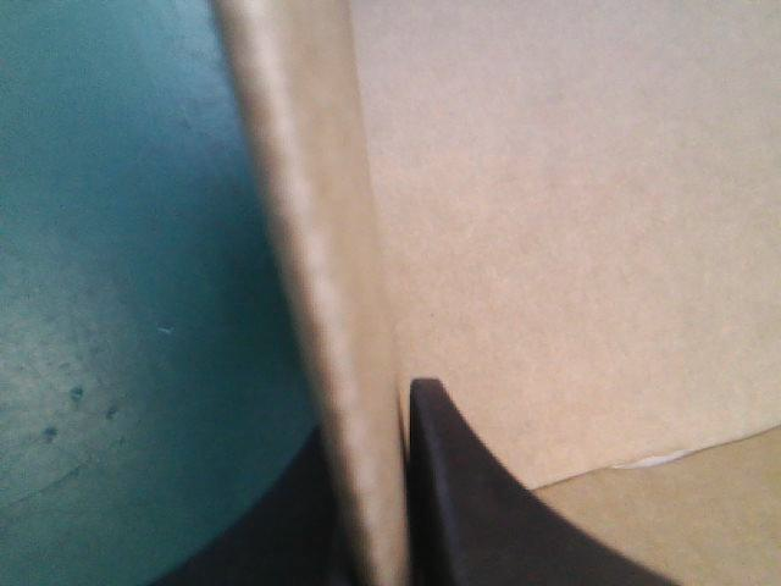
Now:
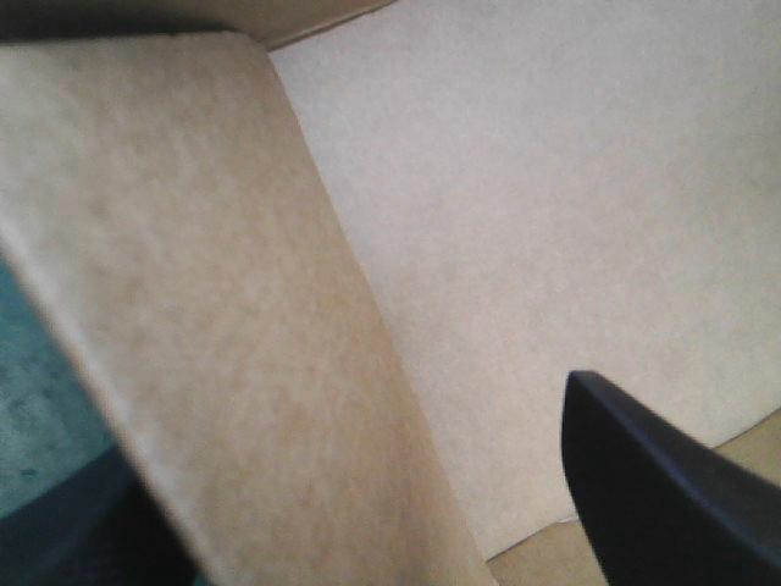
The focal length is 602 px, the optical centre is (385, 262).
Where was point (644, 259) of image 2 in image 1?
[755, 219]
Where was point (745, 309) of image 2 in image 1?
out of view
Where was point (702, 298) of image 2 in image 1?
out of view
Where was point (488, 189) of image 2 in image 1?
[613, 127]
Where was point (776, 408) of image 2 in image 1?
out of view
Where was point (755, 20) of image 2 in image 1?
out of view
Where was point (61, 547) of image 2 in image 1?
on the gripper
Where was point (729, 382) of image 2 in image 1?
out of view
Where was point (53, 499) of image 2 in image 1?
on the gripper
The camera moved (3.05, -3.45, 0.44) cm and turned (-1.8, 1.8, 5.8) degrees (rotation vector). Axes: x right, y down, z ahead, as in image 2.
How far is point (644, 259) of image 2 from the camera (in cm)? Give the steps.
Match in image 1: (755, 219)
Lens distortion: small
With the camera's turn undone = (755, 219) rotated by (1.8, -1.8, -5.8) degrees = (724, 165)
Shift in y = 165 − 259 = -94 px
Pixels from centre = 165 − 262 = -97 px
Depth = (focal length × move down − pixels from centre × move ahead) / shift = (602 × (-3.45) − (-97) × 0.44) / (-94) = (-2076.9 − (-42.68)) / (-94) = -2034.22 / (-94) = 21.6 cm
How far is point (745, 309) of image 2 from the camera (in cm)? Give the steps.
Match in image 1: out of view, so can't triangulate
Estimated depth ≈ 23.4 cm
